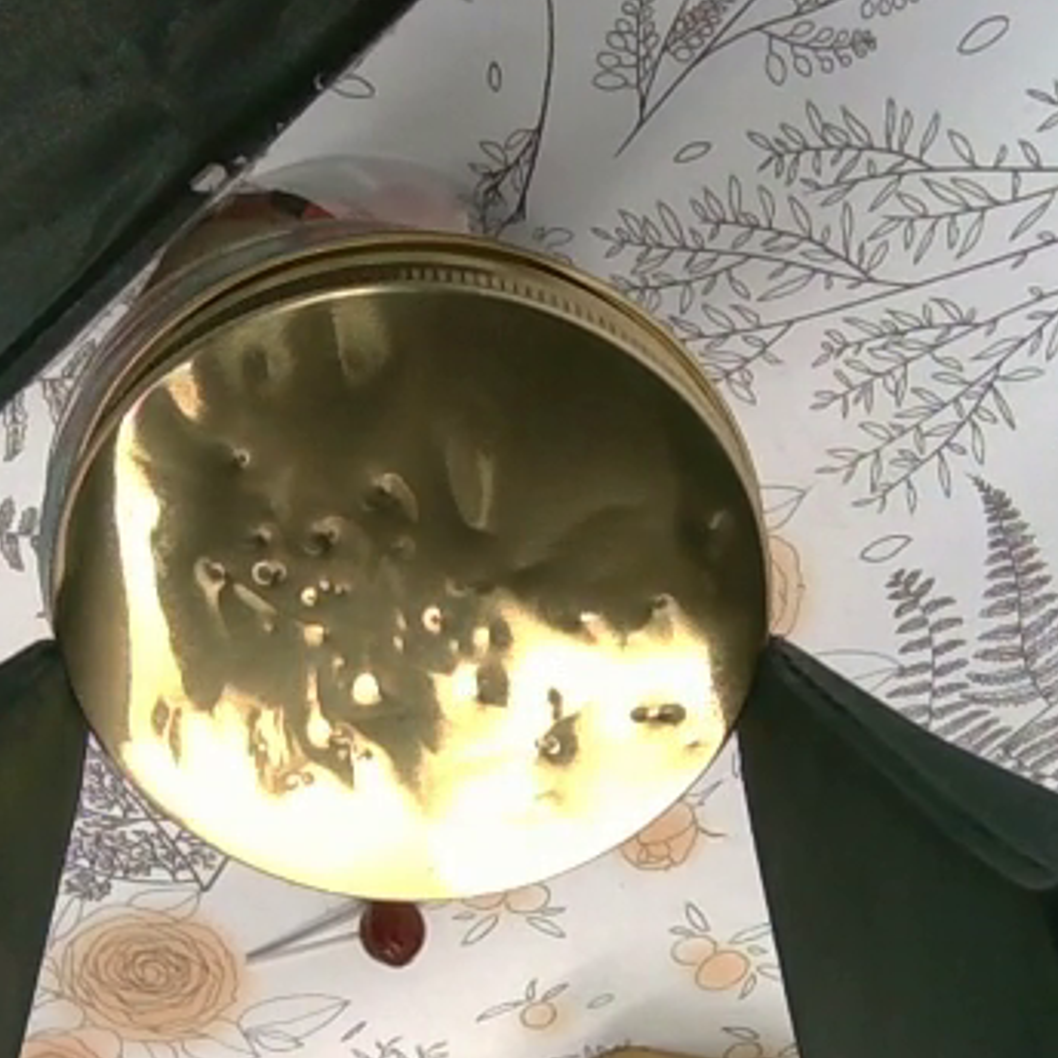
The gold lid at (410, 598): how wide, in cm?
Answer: around 7.9cm
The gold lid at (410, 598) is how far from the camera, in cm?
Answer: around 13.4cm
